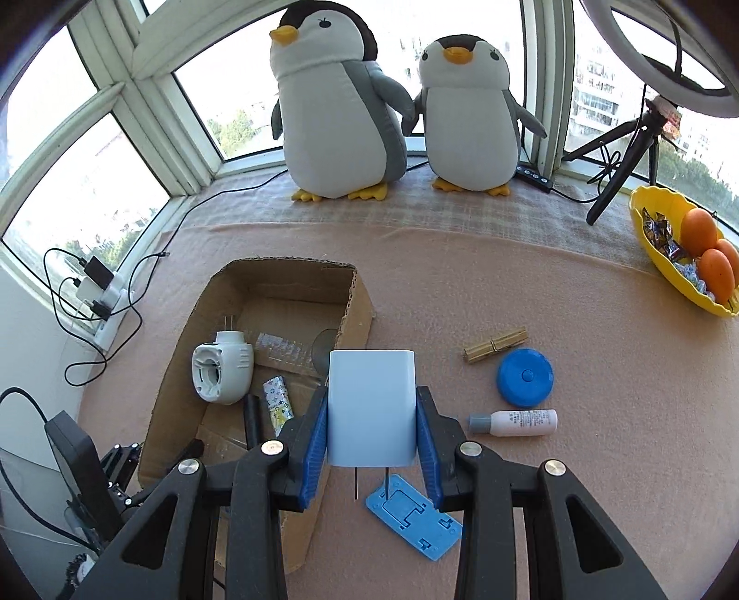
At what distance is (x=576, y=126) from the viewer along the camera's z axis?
261mm

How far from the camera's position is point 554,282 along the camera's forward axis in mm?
248

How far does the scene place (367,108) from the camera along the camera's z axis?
0.894 ft

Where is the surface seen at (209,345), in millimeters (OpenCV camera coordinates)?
(-146, 22, 228)

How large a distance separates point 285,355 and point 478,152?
314 mm

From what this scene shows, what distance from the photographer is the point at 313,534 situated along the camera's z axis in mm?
185

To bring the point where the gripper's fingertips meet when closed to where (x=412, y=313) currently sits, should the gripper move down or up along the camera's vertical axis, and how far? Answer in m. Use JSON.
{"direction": "up", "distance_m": 0.044}

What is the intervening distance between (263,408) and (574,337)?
299mm

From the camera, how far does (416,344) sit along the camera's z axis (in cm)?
25.1

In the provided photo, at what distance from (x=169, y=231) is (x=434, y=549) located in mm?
684

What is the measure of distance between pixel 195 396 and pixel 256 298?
0.433 ft

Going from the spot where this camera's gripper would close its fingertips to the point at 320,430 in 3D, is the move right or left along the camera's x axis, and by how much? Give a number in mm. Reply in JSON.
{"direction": "left", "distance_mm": 18}

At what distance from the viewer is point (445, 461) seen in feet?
0.229

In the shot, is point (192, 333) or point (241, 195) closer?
point (192, 333)

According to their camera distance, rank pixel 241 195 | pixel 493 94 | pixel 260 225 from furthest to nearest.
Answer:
pixel 241 195 > pixel 260 225 > pixel 493 94

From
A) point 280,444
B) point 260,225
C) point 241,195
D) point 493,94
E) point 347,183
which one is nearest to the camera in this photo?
point 280,444

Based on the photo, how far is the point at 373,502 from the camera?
0.189m

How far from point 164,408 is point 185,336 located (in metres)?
0.076

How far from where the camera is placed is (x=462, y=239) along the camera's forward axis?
0.297 metres

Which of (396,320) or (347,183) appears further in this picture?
(347,183)

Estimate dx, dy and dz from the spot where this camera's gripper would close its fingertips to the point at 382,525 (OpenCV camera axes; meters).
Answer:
(0.008, 0.123, 0.051)

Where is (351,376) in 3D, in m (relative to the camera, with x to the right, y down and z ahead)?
(-0.007, 0.021, 0.106)

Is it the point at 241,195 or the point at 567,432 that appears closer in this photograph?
the point at 567,432

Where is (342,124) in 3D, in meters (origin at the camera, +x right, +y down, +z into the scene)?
(-0.035, -0.238, 0.286)

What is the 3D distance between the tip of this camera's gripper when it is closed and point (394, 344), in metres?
0.128

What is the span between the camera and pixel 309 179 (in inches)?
14.29

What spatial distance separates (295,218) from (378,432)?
0.361 metres
